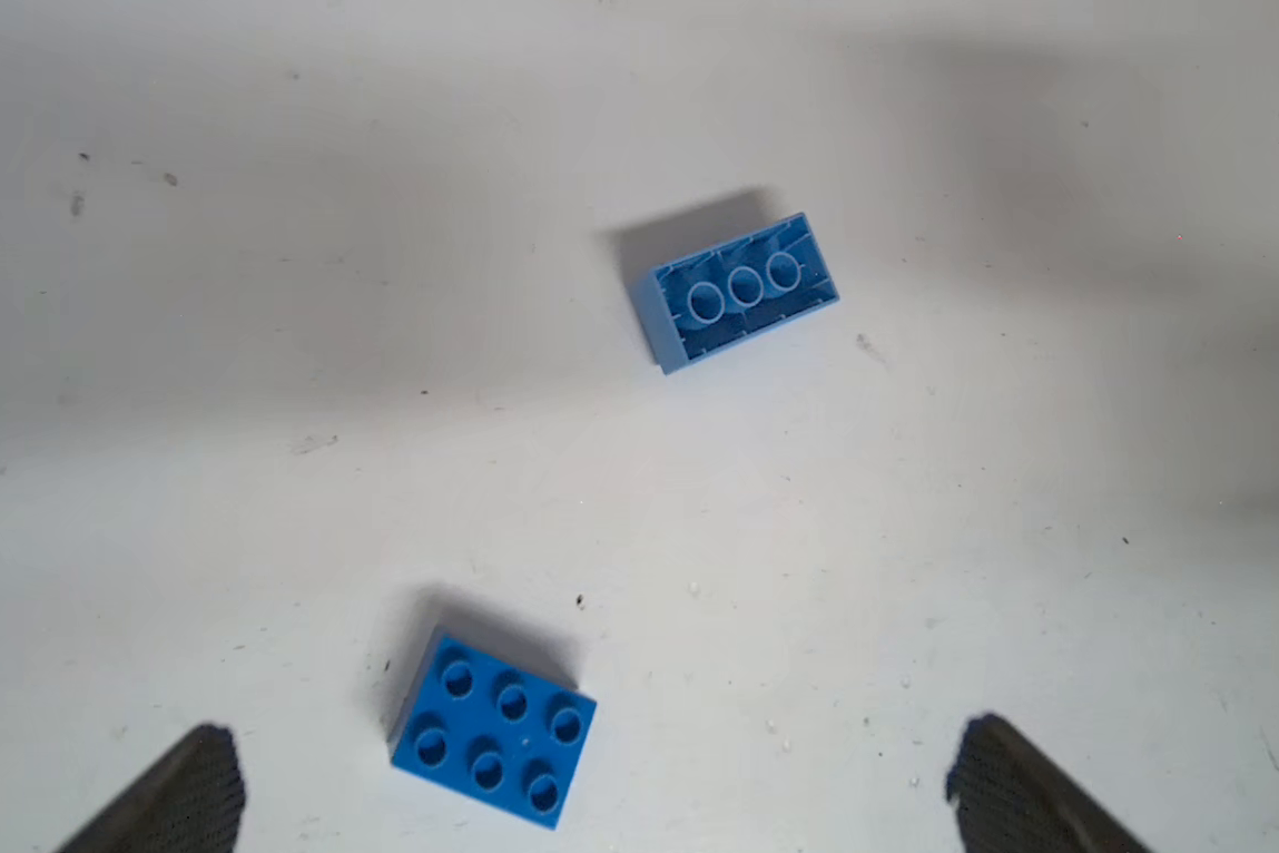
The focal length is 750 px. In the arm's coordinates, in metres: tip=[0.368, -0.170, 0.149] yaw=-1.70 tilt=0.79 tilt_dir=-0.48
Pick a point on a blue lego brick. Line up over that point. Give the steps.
Blue lego brick: at (717, 297)
Where the gripper would land: (449, 643)
Offset right in the image ≈ 0.081 m
Offset up in the image ≈ 0.095 m
Image right, in the arm's axes = (cos(yaw), sin(yaw)) = (cos(-1.70), sin(-1.70)) = (-0.129, -0.992)
Image up, in the arm's axes = (-sin(yaw), cos(yaw)) = (0.992, -0.129)
Move = offset right * image right + offset up * image up = 0.081 * (-0.129, -0.992) + 0.095 * (0.992, -0.129) = (0.084, -0.093) m
New position = tip + move = (0.368, -0.170) + (0.084, -0.093) = (0.452, -0.263) m
Distance to move = sqrt(0.084^2 + (-0.093)^2) = 0.125 m
Lined up already (within 0.02 m)? 0.125 >= 0.02, so no
